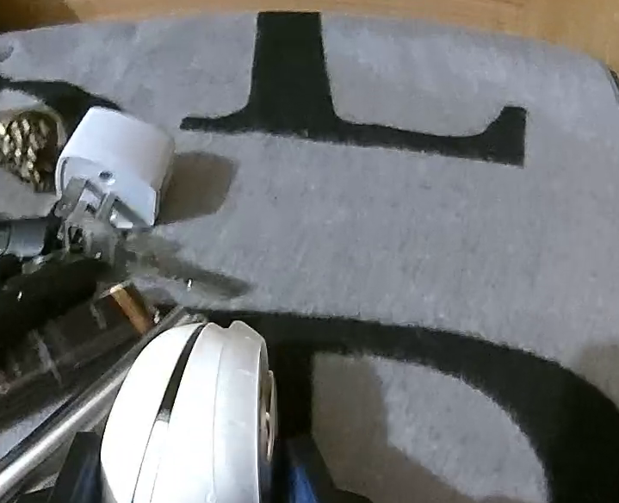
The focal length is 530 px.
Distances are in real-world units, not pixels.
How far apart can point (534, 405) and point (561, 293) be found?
0.173 ft

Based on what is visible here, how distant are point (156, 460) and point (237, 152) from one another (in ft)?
0.523

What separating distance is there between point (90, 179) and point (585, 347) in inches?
7.16

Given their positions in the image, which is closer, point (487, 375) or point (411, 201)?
point (487, 375)

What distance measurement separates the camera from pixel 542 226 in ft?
0.686

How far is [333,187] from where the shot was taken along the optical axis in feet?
0.702

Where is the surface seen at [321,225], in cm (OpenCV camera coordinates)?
(0.5, -1.0, 19.7)

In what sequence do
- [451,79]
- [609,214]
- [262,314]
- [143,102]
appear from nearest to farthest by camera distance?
1. [262,314]
2. [609,214]
3. [143,102]
4. [451,79]

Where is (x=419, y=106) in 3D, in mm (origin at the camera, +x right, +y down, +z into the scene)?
(59, -75, 266)

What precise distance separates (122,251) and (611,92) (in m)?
0.272

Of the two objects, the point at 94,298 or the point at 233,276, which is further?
the point at 233,276

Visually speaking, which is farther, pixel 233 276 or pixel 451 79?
pixel 451 79

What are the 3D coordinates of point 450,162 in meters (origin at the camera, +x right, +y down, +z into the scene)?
(0.065, -0.041, 0.234)

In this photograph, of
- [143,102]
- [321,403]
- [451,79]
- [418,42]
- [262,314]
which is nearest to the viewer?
[321,403]

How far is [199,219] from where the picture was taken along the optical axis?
0.194 metres

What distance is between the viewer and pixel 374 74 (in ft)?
0.932

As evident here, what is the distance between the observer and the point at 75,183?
17.3 centimetres

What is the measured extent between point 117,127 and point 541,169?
0.619 feet

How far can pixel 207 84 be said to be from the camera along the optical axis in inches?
10.56

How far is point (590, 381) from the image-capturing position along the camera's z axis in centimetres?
15.6

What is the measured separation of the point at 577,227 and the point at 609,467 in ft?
0.353

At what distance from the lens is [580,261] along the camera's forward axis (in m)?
0.197

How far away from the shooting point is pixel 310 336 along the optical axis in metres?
0.160
